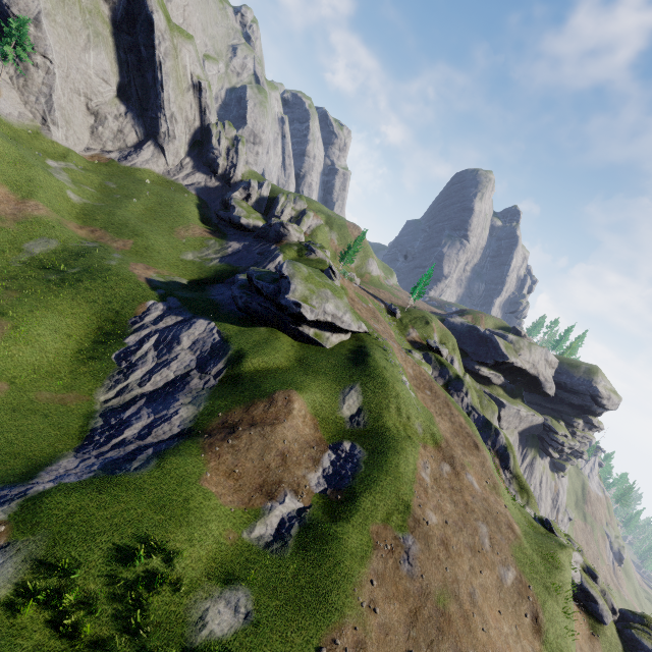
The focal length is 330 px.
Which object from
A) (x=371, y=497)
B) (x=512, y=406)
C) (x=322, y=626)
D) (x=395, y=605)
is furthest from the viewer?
(x=512, y=406)

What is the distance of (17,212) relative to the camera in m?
37.8

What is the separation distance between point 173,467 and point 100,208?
154ft

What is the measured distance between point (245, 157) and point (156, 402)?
64.5 meters

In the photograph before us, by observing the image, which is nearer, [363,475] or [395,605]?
[395,605]

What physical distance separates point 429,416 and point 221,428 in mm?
20907

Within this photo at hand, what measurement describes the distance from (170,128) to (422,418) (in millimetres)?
69969

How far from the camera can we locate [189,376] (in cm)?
2925

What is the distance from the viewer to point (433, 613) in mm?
16938

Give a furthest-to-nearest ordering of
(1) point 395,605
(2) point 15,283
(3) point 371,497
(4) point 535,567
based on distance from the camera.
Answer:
(2) point 15,283, (4) point 535,567, (3) point 371,497, (1) point 395,605

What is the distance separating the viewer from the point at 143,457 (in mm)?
19516

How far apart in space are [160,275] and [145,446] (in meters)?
27.4

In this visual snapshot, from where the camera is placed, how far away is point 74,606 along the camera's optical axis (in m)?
12.3

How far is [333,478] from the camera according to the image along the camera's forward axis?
23.0 m

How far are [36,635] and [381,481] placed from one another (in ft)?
59.8

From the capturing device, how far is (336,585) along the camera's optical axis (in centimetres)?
1616

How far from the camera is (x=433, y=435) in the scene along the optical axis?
31641 millimetres

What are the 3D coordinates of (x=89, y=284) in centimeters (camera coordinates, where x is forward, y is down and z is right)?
(3434, -435, -2495)

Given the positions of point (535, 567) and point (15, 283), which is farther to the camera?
point (15, 283)

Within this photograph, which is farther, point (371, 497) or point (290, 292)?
point (290, 292)

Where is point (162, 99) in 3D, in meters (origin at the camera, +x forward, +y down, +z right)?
(62.31, -43.33, -31.25)

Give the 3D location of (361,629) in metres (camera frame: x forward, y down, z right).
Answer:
(14.98, 13.92, 1.61)

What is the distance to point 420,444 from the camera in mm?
29453
